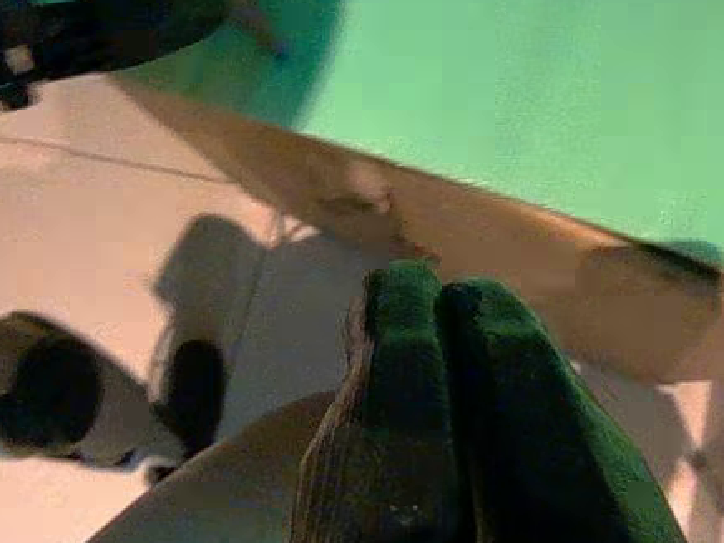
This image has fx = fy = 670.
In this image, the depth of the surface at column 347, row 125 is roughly 9.7 inches.
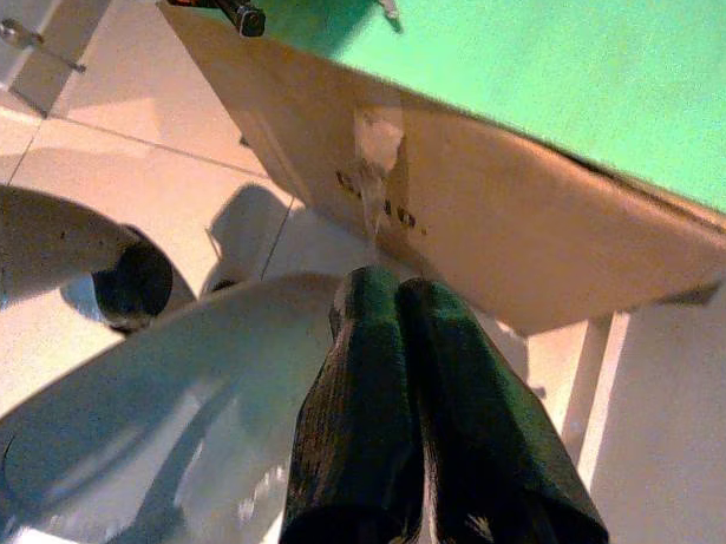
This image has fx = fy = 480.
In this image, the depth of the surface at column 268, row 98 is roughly 17.7 inches.
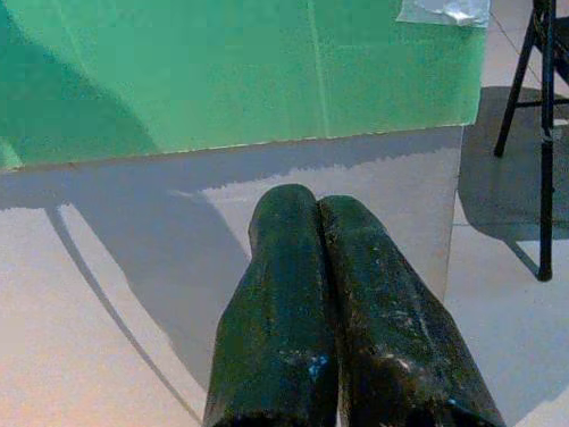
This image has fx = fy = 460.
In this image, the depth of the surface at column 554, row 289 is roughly 34.1 inches.
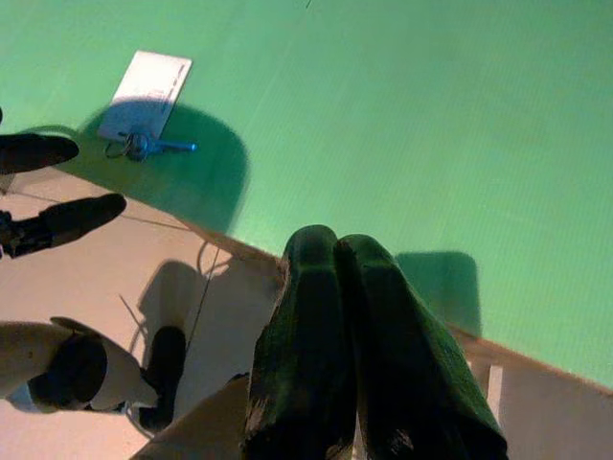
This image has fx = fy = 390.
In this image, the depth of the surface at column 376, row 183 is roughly 9.3 inches.
